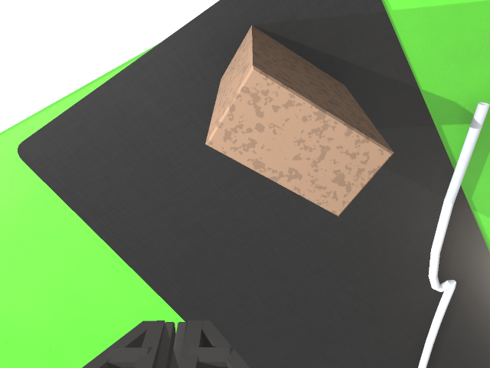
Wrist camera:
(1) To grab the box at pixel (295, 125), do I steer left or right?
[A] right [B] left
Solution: A
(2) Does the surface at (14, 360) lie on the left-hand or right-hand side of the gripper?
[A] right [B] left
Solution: B
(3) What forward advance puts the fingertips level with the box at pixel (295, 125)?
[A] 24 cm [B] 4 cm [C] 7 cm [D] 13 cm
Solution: C
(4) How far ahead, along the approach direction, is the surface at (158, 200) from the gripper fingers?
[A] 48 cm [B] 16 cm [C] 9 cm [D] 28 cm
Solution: B
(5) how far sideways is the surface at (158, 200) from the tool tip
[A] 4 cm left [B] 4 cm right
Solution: A
